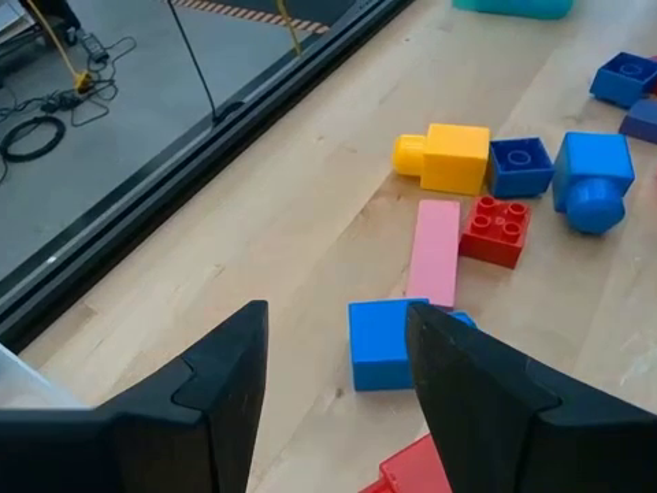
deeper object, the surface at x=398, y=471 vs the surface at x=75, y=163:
The surface at x=75, y=163
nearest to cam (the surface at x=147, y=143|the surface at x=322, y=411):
The surface at x=322, y=411
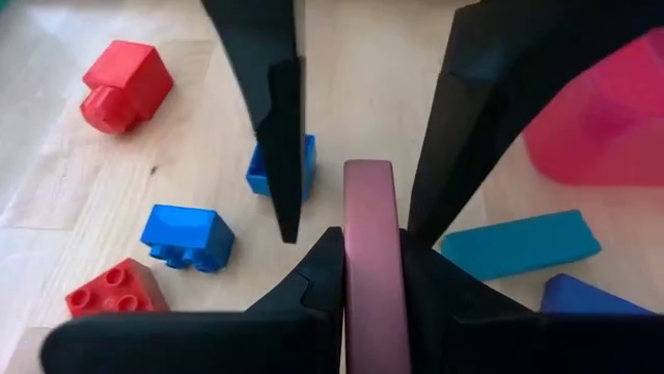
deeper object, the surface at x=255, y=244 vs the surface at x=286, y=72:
The surface at x=255, y=244
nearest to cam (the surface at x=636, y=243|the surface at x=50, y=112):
The surface at x=636, y=243
